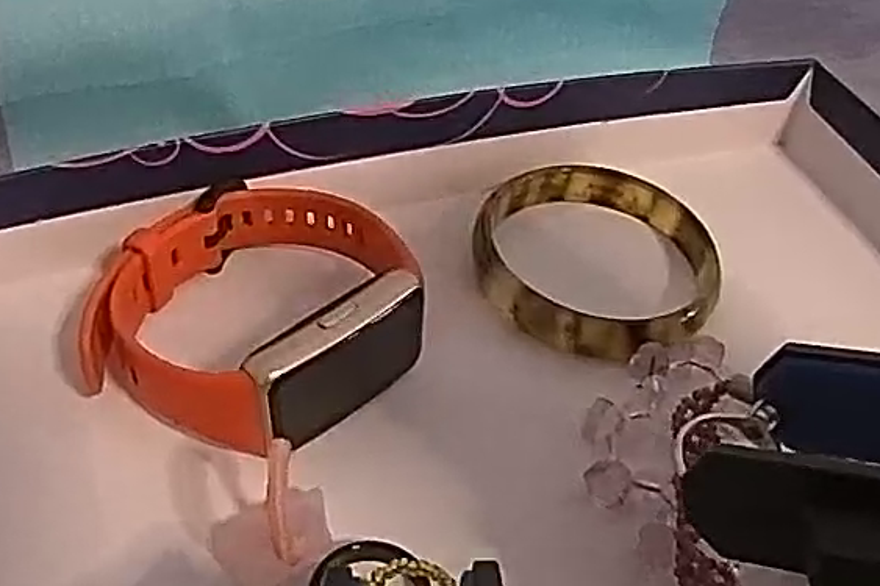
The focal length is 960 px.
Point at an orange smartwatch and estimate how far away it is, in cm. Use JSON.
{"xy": [357, 343], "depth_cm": 18.4}
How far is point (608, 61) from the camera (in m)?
0.320
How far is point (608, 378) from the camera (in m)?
0.210
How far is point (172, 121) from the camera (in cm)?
27.2
